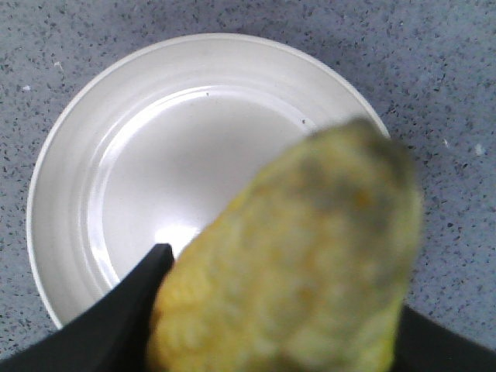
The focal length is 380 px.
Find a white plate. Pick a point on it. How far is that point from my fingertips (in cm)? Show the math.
Where the fingertips would meet: pixel (239, 264), depth ≈ 12.0 cm
White plate: pixel (166, 135), depth ≈ 21.1 cm
Forward = object depth − fingertip depth = 21.1 − 12.0 = 9.1 cm
Right of the fingertips ≈ -4.0 cm
Down from the fingertips ≈ -4.9 cm
Straight-line distance = √(forward² + right² + down²) = √(9.1² + (-4.0)² + (-4.9)²) = 11.1 cm
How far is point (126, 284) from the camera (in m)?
0.09
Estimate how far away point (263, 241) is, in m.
0.07
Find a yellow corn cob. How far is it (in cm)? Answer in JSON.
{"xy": [291, 284], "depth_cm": 7.0}
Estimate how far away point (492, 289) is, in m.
0.22
